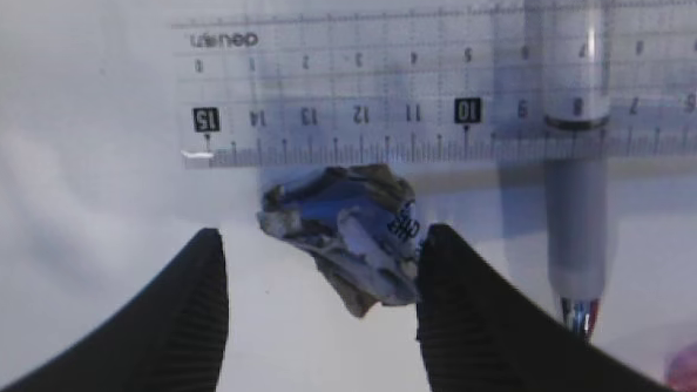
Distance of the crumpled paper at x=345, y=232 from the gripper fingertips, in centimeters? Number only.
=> 0.7
